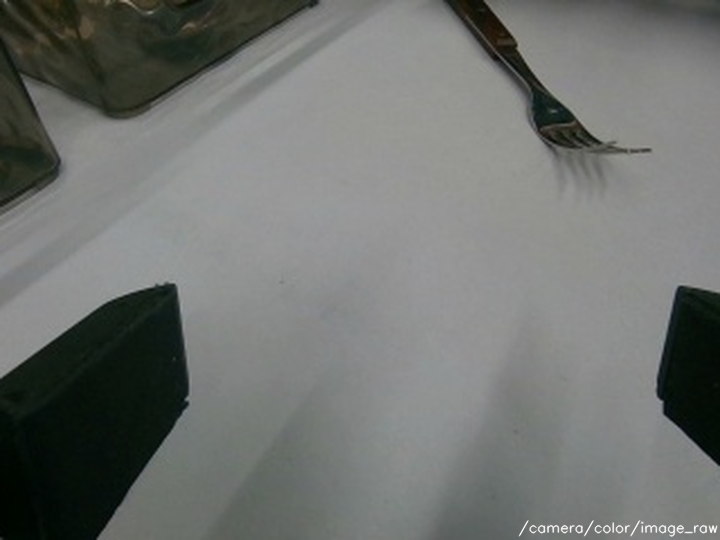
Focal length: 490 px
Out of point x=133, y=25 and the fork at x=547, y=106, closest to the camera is point x=133, y=25.
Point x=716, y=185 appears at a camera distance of 205 mm.
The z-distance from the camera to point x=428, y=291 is 160 mm.
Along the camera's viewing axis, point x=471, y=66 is 250 mm out.
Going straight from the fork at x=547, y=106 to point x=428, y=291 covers 121 mm.
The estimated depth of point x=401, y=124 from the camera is 214 mm.
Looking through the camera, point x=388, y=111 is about 219 mm away.
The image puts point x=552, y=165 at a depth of 205 mm.
